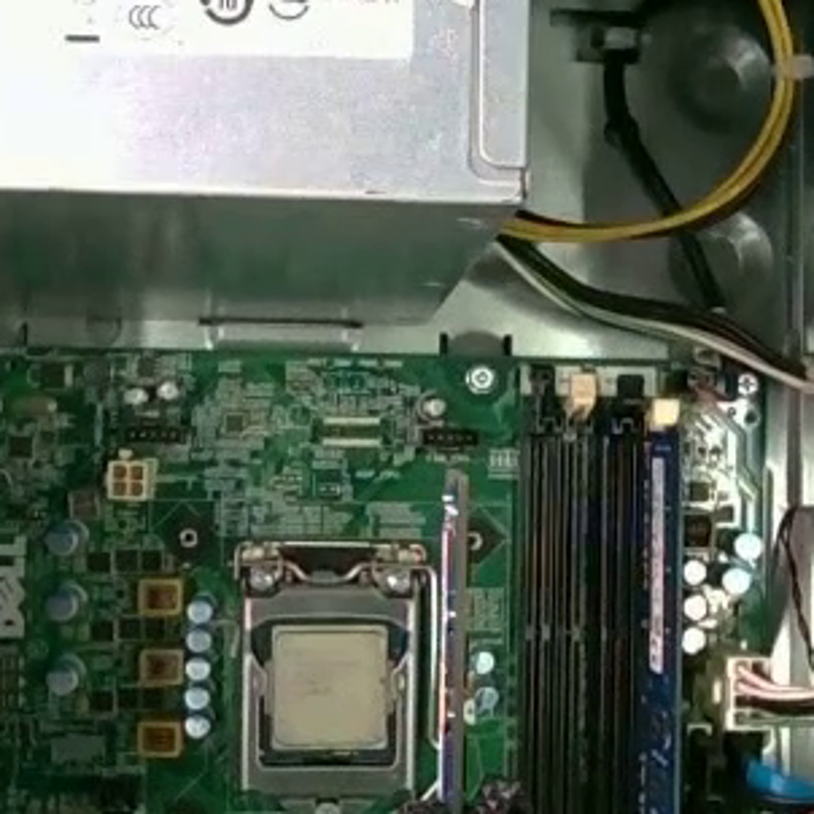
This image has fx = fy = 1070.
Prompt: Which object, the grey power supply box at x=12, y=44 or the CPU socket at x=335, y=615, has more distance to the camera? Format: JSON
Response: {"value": "CPU socket"}

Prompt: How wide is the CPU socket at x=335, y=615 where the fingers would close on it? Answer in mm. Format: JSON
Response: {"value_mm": 45}

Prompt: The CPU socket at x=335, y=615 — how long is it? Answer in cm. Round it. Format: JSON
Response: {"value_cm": 7}

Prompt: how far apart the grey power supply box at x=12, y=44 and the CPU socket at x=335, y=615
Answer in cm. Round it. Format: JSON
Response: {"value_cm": 17}

